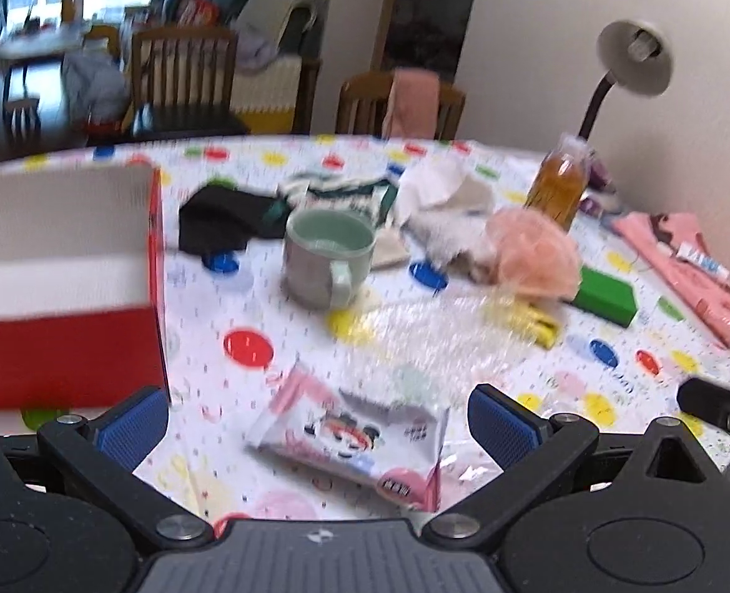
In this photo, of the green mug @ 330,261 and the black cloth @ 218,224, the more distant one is the black cloth.
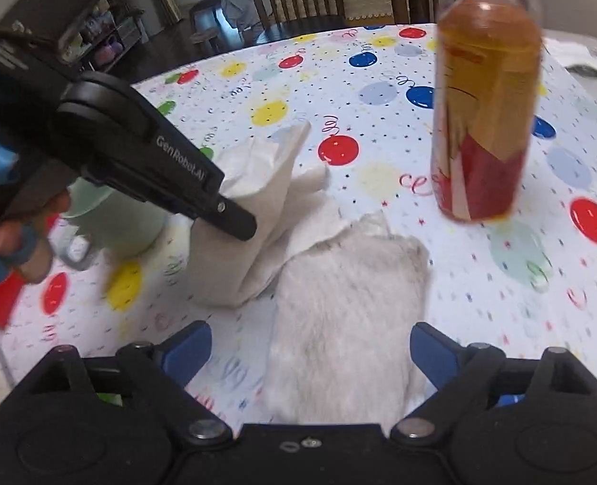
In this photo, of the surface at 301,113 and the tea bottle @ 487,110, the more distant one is the surface at 301,113.
